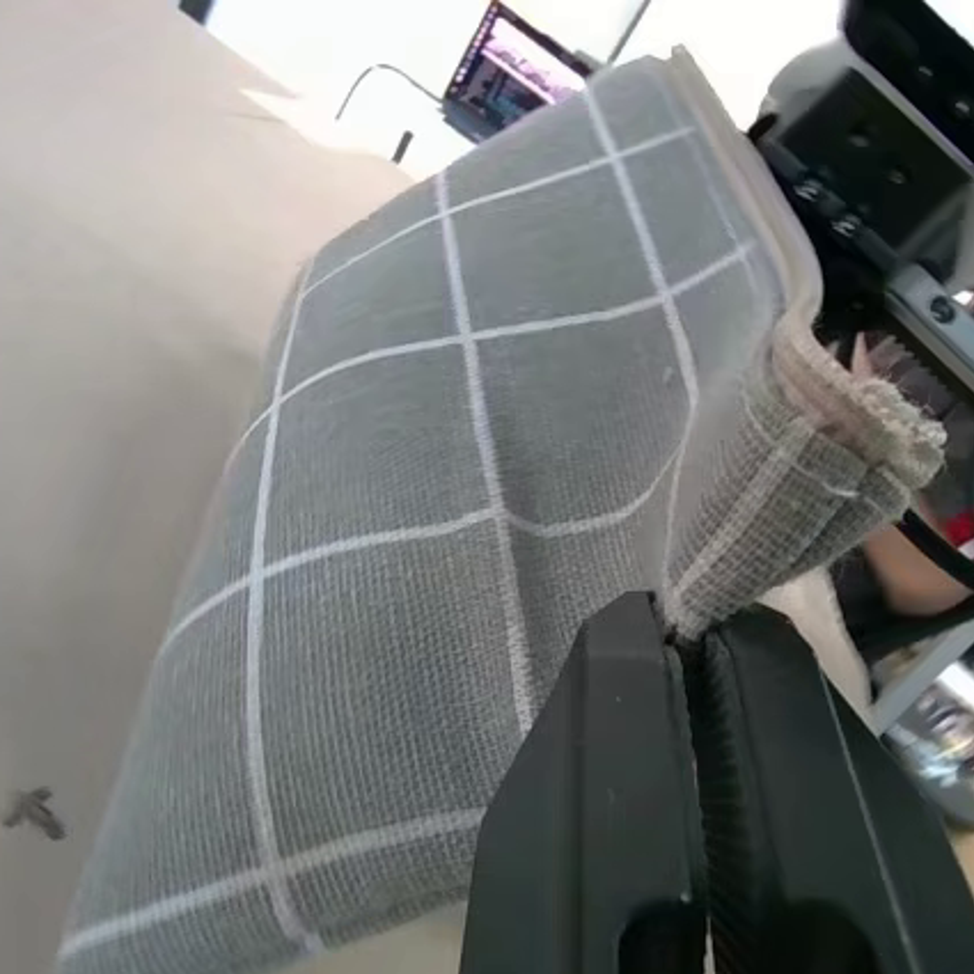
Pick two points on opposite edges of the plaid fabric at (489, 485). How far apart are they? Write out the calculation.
Actual size ≈ 13.2 cm
Edge pixels: (101, 827), (764, 244)
Size in pixels = √((764 − 101)² + (827 − 244)²) = 883 px
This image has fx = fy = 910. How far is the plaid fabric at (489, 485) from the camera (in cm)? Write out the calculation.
Distance = focal length × actual size / size in pixels = 910 × 13.2 / 883 = 13.6 cm
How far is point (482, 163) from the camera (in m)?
0.214
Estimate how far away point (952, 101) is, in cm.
15.4
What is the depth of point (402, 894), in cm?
10.7
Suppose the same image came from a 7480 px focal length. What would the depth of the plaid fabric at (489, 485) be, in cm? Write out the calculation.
Distance = focal length × actual size / size in pixels = 7480 × 13.2 / 883 = 111.8 cm
